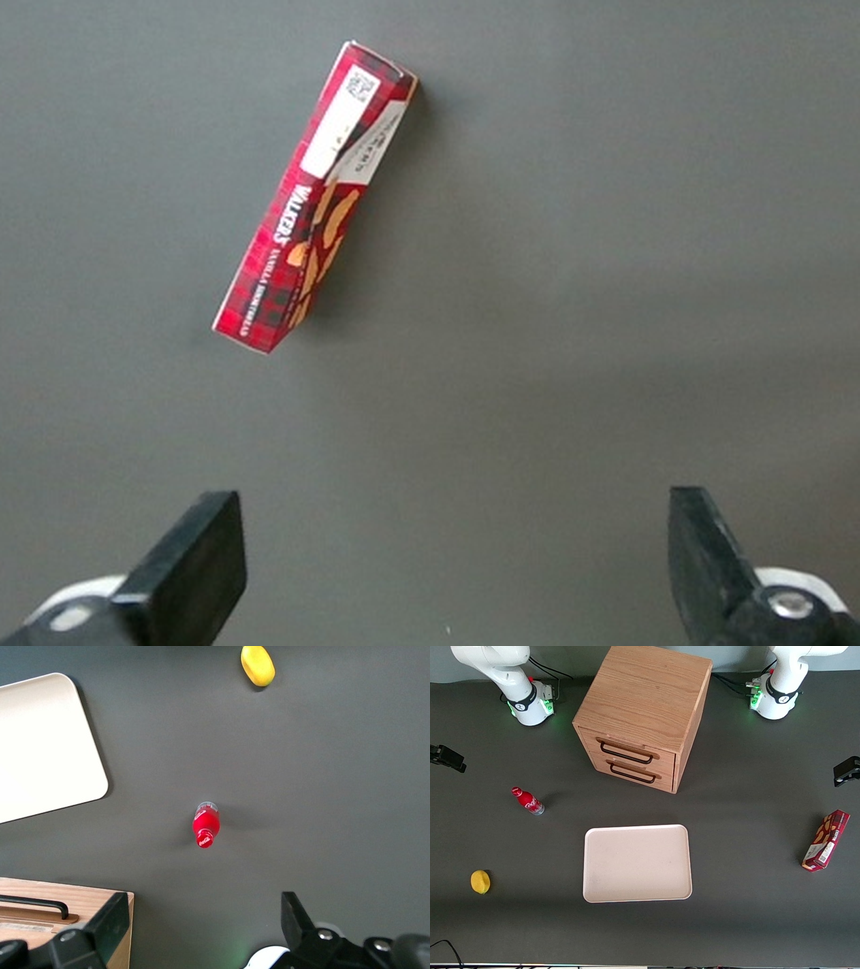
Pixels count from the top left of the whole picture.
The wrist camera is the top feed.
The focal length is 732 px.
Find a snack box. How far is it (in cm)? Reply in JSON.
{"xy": [313, 198], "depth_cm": 46.5}
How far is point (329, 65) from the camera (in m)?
0.549
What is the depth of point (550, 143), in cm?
56.2
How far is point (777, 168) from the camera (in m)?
0.565
